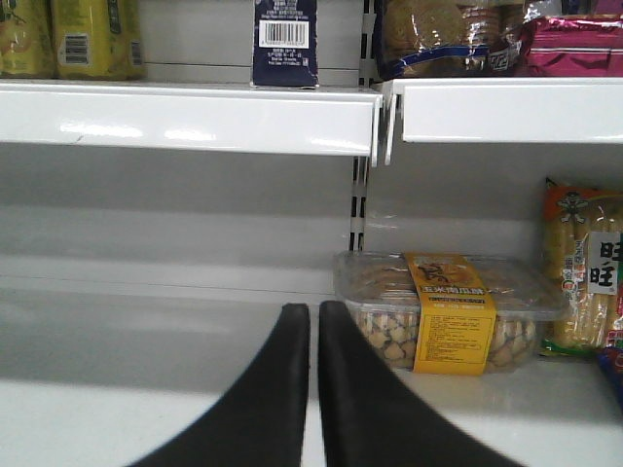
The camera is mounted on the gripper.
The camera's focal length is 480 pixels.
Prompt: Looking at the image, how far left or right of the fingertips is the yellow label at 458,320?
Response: right by 14.8 centimeters

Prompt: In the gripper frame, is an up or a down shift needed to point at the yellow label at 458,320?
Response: down

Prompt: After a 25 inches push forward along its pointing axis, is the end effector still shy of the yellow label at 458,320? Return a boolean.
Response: false

